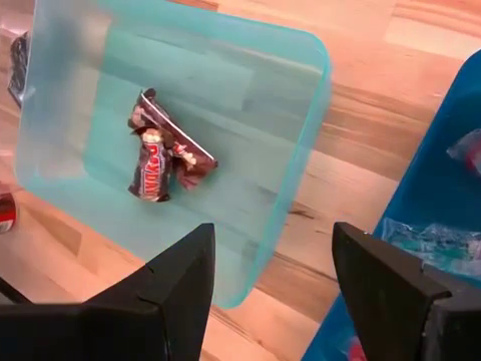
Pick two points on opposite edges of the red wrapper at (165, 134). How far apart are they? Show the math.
True size ≈ 9.1 cm
Endpoints: (137, 103), (204, 178)
Apparent size = √((204 - 137)² + (178 - 103)²) = 101 px
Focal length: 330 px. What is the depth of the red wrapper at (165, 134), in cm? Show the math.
Distance = focal length × true size / apparent size = 330 × 9.1 / 101 = 29.7 cm
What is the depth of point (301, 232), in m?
0.27
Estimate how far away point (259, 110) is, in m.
0.27
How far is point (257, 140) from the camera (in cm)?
27.3
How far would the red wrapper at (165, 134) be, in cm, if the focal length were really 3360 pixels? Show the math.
Distance = focal length × true size / apparent size = 3360 × 9.1 / 101 = 302.7 cm
